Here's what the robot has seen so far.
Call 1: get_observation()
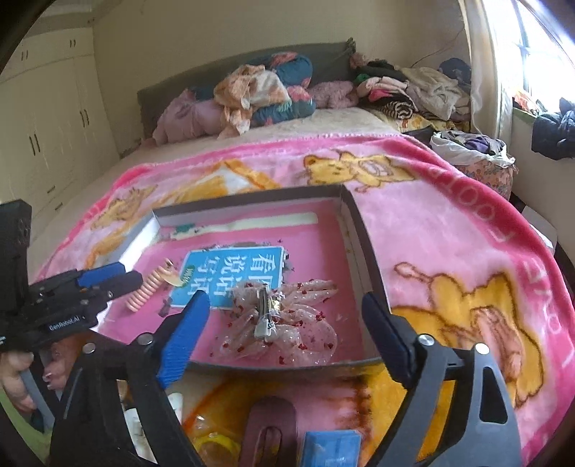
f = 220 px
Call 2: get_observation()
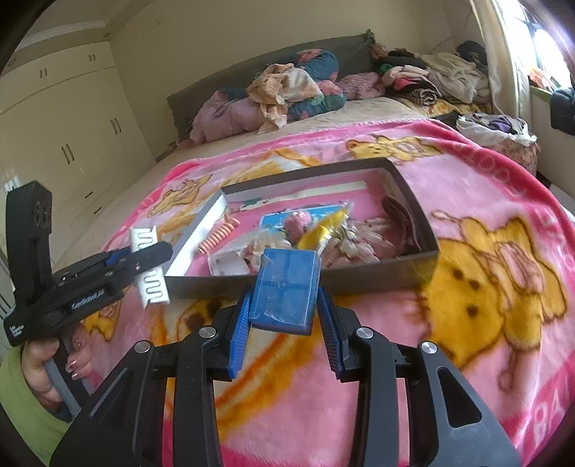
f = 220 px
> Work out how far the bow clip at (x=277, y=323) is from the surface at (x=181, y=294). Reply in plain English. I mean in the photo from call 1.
The 3D distance between the bow clip at (x=277, y=323) and the surface at (x=181, y=294) comes to 4.9 inches.
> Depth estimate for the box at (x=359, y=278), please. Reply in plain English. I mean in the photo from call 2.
The camera is separated from the box at (x=359, y=278) by 6.7 inches.
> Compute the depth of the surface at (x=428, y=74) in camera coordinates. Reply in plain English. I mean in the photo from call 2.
The estimated depth of the surface at (x=428, y=74) from the camera is 38.2 inches.
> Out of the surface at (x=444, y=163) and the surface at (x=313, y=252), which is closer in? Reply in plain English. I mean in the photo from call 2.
In the comparison between the surface at (x=444, y=163) and the surface at (x=313, y=252), the closer to the camera is the surface at (x=313, y=252).
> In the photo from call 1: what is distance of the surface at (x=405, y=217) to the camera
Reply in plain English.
Measured from the camera, the surface at (x=405, y=217) is 10.2 inches away.
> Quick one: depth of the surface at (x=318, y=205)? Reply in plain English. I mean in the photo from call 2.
As far as I can tell, the surface at (x=318, y=205) is 12.6 inches from the camera.
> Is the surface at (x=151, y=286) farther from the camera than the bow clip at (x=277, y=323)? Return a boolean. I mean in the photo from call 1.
True
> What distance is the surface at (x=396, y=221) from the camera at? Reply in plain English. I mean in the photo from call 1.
The camera sees the surface at (x=396, y=221) at a depth of 10.1 inches.
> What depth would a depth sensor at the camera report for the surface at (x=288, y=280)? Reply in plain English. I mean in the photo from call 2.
The surface at (x=288, y=280) has a depth from the camera of 4.2 inches.
